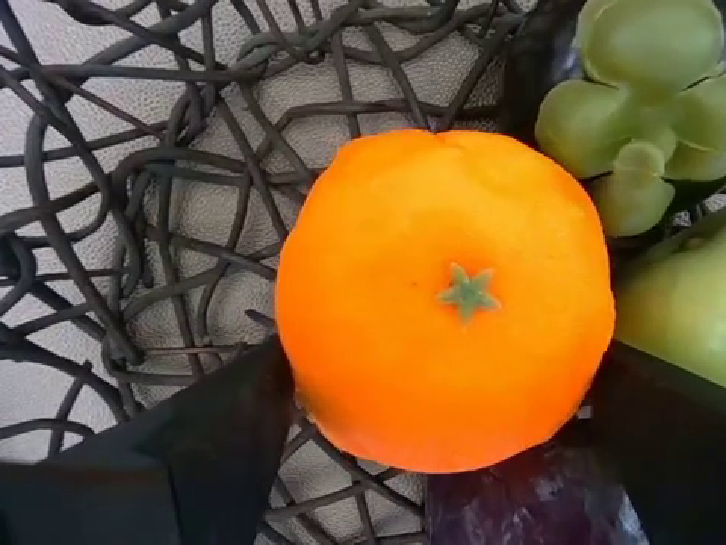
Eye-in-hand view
How far back from the lens is pixel [200, 138], in centimetres? Answer in a sentence. The estimated depth of pixel [200, 138] from the camera is 15.7 cm.
What's the depth to pixel [620, 351], in centimetres? Answer in a sentence. The distance between the lens and pixel [620, 351] is 8.9 cm.
How far into the scene is pixel [387, 200], counting from the camera, in centimetres? Answer in a sentence. The picture puts pixel [387, 200] at a depth of 8.2 cm.
